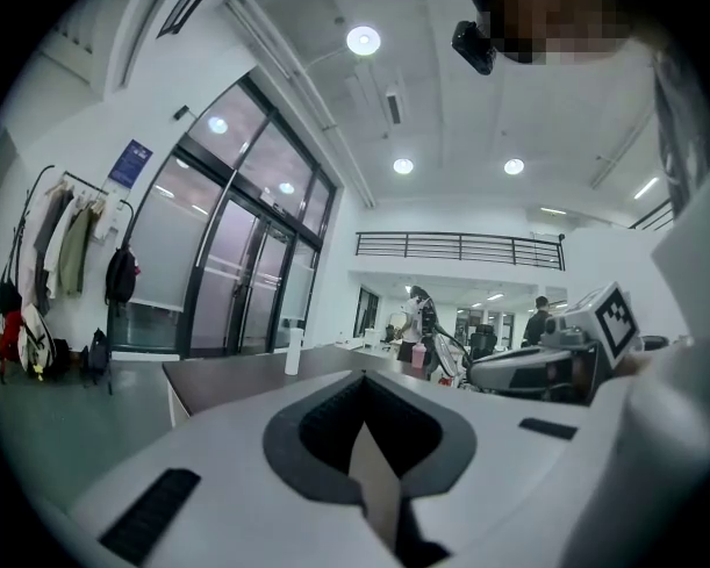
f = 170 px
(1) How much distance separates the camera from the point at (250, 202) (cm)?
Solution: 235.7
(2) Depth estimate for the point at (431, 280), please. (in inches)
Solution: 165.7
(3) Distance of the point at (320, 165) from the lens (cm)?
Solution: 357.0
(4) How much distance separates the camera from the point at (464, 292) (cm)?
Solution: 450.8
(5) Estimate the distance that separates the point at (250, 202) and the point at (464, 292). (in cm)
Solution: 541.1
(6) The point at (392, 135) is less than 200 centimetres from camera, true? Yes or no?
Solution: No.
